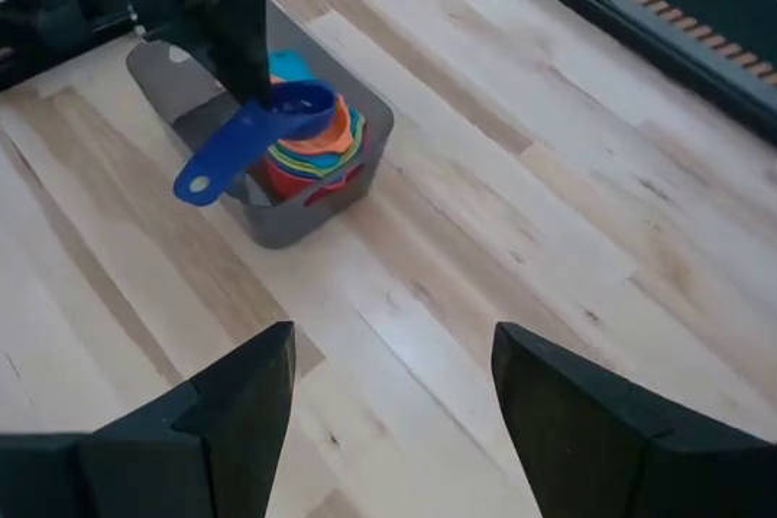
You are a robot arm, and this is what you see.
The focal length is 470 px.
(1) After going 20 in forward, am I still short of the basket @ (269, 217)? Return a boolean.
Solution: False
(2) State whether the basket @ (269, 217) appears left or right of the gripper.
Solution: My answer: left.
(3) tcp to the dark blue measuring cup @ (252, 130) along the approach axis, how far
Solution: 19.1 cm forward.
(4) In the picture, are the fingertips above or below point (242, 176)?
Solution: The fingertips appear below point (242, 176) in the picture.
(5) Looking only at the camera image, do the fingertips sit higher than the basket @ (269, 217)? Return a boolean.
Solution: False.
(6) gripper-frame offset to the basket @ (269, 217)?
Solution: The TCP reaches the basket @ (269, 217) after a tool-frame translation of 7.4 cm left, 3.9 cm down and 24.5 cm forward.
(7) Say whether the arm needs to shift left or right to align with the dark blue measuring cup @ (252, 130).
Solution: Should be left.
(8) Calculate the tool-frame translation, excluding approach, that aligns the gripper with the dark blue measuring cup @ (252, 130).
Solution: It's 7.1 cm left and 2.9 cm up in the gripper's frame.
